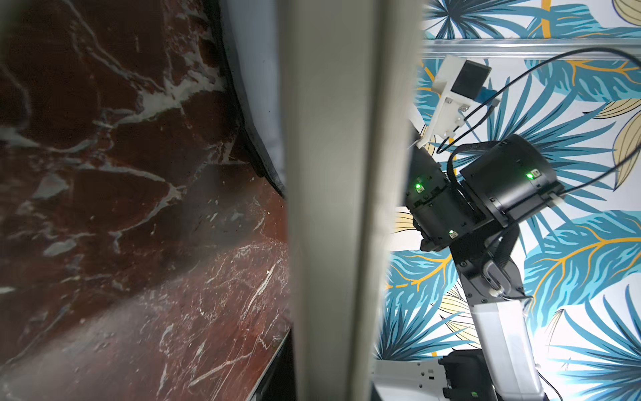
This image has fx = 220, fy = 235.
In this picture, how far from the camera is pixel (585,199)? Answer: The camera is 22.9in from pixel (585,199).
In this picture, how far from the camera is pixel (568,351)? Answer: The camera is 24.2in from pixel (568,351).
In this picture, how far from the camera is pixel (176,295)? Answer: The camera is 8.0in from pixel (176,295).
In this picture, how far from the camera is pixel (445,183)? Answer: The camera is 10.7in from pixel (445,183).
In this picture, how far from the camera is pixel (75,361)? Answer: The camera is 5.3in from pixel (75,361).
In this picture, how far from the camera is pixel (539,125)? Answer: The camera is 23.5in from pixel (539,125).
